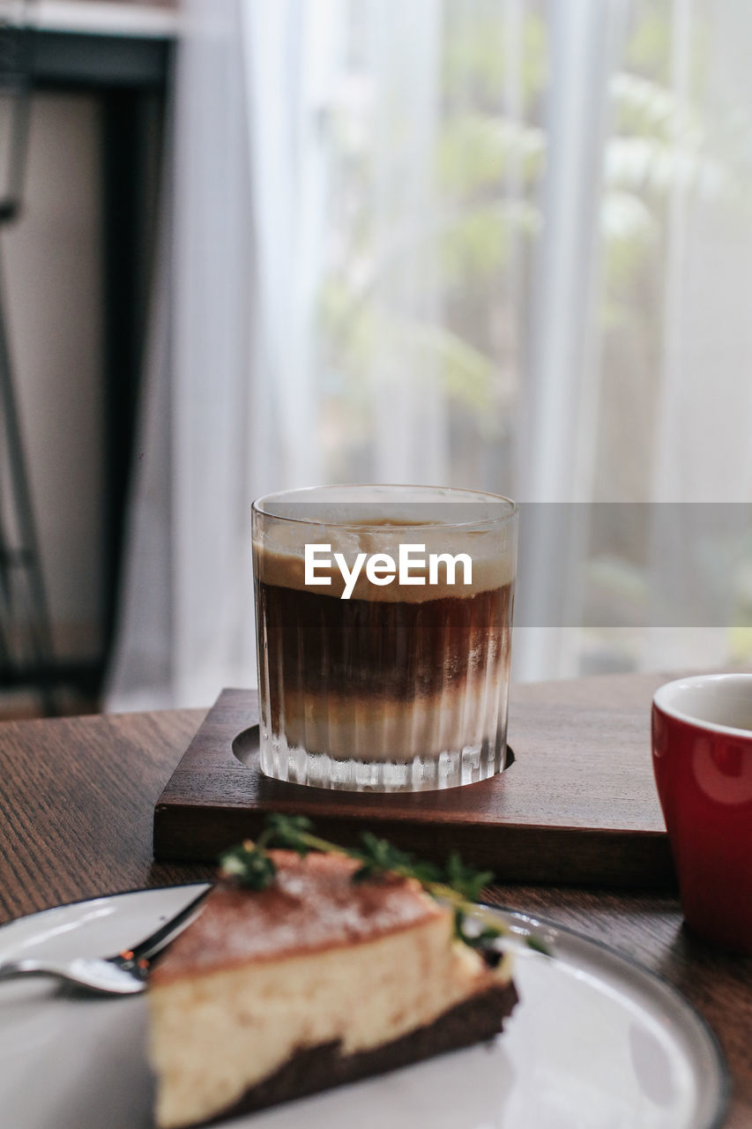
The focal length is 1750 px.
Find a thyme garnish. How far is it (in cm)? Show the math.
Location: (373, 866)
Edge pixels: (226, 850), (547, 947)
Apparent span = √((547 − 226)² + (947 − 850)²) = 335 px
Real span ≈ 8.1 cm
Distance from the camera = focal length × real span ÷ apparent span = 1750 × 8.1 ÷ 335 = 42.3 cm
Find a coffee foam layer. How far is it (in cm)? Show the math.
Location: (386, 540)
Edge pixels: (253, 553), (515, 560)
Apparent span = √((515 − 253)² + (560 − 553)²) = 262 px
Real span ≈ 7.7 cm
Distance from the camera = focal length × real span ÷ apparent span = 1750 × 7.7 ÷ 262 = 51.4 cm
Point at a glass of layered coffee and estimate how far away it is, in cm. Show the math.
Location: (384, 635)
Edge pixels: (382, 790), (386, 486)
Apparent span = √((386 − 382)² + (790 − 486)²) = 304 px
Real span ≈ 9.1 cm
Distance from the camera = focal length × real span ÷ apparent span = 1750 × 9.1 ÷ 304 = 52.4 cm
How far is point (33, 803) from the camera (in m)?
0.542
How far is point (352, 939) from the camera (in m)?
0.404
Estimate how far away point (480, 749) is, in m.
0.534
